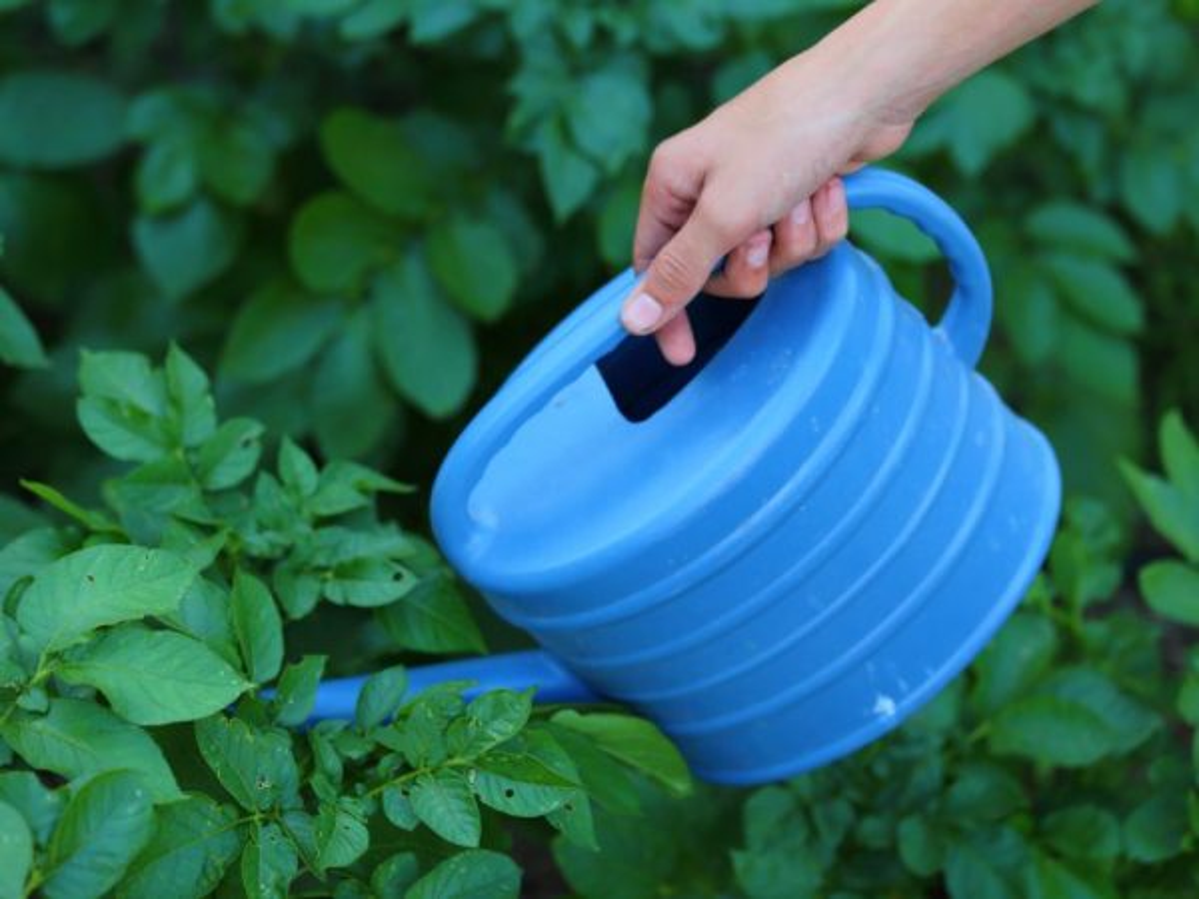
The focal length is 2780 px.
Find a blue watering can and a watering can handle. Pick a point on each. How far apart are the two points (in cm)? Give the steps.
Blue watering can: pixel (754, 512), depth: about 137.8 cm
Watering can handle: pixel (608, 332), depth: about 135.7 cm
Difference in the image plane: about 11.4 cm
Depth difference = 137.8 - 135.7 = 2.1 cm
Distance = sqrt(difference in the image plane^2 + depth difference^2) = sqrt(11.4^2 + 2.1^2) = 11.6 cm
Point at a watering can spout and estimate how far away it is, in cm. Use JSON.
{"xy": [468, 670], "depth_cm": 148.3}
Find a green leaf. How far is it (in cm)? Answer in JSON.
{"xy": [154, 676], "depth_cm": 127.1}
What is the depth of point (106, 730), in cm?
126.1
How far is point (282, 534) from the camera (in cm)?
147.0
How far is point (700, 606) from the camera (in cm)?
139.6
